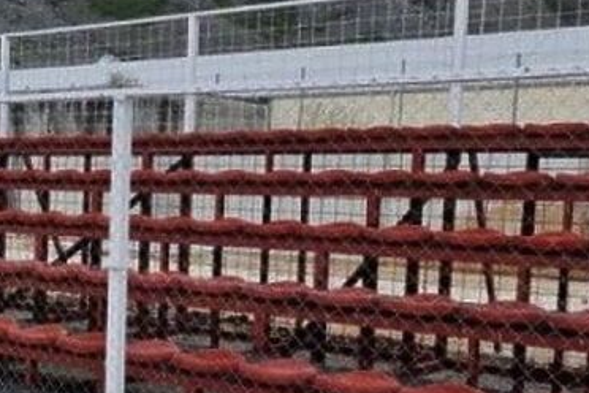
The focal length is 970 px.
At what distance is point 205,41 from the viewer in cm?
1138

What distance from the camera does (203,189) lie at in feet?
19.4

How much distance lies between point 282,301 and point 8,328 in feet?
5.79

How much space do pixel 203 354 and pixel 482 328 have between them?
1.40 m

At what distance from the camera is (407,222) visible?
556 centimetres

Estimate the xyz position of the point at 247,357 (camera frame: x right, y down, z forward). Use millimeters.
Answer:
(-256, 879, 5311)

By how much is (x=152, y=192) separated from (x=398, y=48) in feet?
15.4

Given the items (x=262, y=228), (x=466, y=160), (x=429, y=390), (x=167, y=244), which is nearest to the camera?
(x=429, y=390)

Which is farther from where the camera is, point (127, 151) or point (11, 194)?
point (11, 194)

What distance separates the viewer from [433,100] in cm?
1074

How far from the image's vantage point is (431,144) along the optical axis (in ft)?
16.8

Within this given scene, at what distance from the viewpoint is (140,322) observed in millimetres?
6769

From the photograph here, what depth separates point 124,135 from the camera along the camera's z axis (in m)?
4.61

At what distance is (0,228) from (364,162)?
3.33 m

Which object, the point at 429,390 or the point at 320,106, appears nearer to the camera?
the point at 429,390

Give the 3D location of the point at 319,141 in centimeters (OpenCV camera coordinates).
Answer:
(14, -31, 564)

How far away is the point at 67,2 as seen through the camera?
6324 centimetres

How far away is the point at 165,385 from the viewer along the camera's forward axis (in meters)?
5.57

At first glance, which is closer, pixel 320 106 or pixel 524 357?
pixel 524 357

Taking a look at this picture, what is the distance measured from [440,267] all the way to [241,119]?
6456 mm

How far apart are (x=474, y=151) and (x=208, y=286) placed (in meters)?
1.61

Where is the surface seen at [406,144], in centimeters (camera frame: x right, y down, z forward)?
(57, -26, 509)

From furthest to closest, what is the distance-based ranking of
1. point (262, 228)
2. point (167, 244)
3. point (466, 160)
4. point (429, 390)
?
point (466, 160)
point (167, 244)
point (262, 228)
point (429, 390)
